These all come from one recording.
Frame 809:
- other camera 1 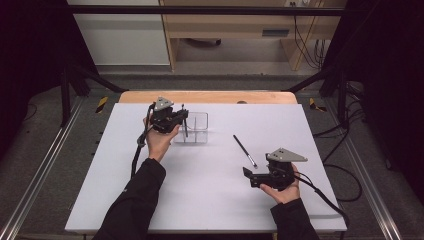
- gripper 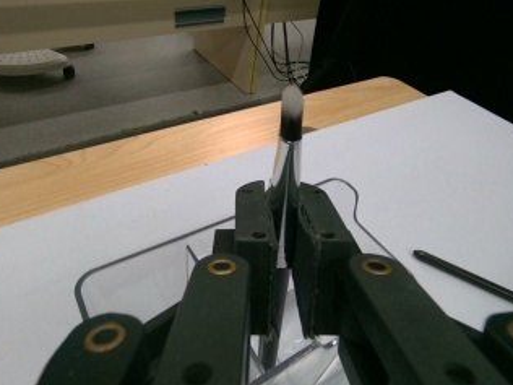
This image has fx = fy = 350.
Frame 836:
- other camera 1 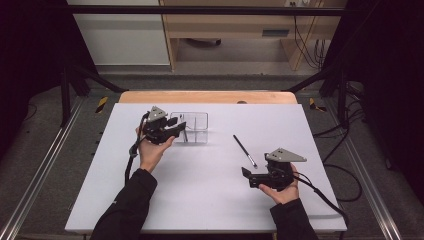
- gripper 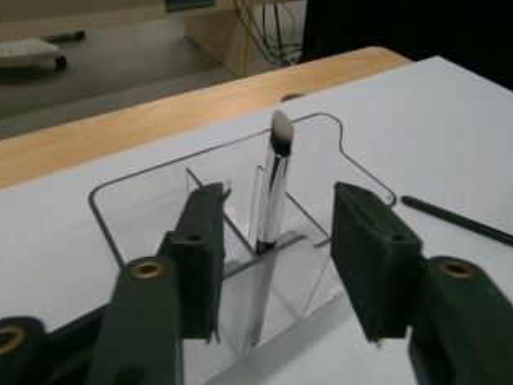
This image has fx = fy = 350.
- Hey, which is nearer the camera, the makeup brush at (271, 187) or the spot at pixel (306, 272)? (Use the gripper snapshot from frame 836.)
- The makeup brush at (271, 187)
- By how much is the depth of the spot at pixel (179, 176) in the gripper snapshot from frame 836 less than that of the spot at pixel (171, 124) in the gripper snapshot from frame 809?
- 128.8 centimeters
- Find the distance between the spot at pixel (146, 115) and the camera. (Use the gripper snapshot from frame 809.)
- 146.9 centimeters
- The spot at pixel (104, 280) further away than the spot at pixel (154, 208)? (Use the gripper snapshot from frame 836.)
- Yes
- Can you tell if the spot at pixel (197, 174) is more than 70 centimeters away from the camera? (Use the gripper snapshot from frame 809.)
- No
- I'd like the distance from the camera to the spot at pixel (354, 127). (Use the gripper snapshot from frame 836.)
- 36.9 centimeters
